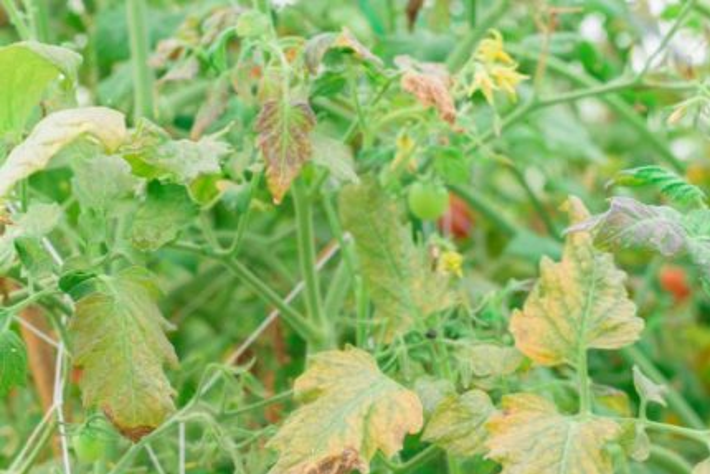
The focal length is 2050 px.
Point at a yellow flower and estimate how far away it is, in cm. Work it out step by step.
Position in the image: (494, 70)
Endpoints: (491, 104), (492, 32)
Size in the image = √((492 − 491)² + (104 − 32)²) = 72 px
Physical size ≈ 2.7 cm
Distance = focal length × physical size / size in the image = 2050 × 2.7 / 72 = 76.9 cm
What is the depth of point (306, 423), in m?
0.692
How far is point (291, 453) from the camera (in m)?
0.687
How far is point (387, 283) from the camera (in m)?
0.765
